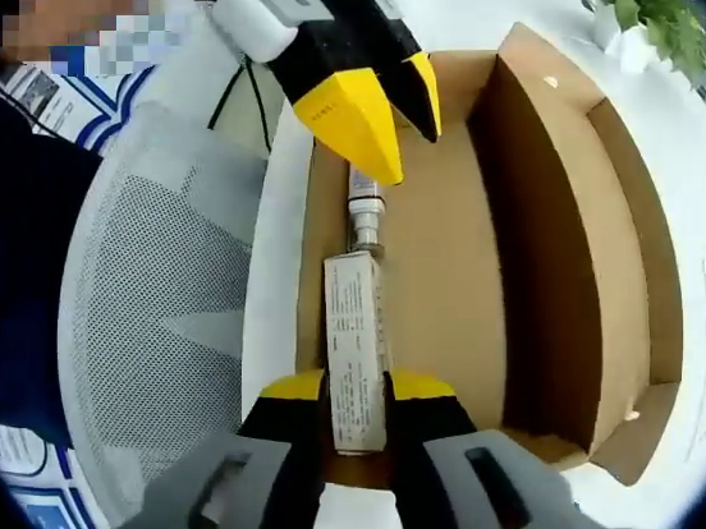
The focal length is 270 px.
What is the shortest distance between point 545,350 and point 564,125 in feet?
0.544

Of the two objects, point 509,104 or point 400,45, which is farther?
point 509,104

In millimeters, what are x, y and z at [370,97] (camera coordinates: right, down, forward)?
(6, -55, 77)

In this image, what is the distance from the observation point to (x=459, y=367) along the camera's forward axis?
0.179m

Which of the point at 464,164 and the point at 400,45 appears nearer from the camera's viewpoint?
the point at 400,45

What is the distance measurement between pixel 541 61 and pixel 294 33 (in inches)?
9.25

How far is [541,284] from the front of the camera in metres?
0.146

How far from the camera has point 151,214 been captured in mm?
203

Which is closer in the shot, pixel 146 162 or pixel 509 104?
pixel 509 104

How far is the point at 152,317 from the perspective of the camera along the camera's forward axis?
0.200 m

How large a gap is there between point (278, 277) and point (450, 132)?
220mm

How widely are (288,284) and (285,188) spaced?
0.103m

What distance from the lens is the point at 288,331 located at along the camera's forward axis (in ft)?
0.731

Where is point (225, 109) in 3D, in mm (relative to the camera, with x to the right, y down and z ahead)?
(-989, -1188, 1658)

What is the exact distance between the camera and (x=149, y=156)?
7.48 inches

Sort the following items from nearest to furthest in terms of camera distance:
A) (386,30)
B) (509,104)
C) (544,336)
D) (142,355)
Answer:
(386,30)
(544,336)
(509,104)
(142,355)

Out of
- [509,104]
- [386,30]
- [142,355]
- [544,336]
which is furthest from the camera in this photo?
[142,355]

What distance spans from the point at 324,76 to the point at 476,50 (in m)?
0.182

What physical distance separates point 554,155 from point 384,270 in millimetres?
153

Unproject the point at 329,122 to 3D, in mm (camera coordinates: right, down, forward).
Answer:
(-8, -49, 83)

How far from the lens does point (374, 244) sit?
203 mm

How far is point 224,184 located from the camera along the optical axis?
26.0cm

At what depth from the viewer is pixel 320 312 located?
150mm
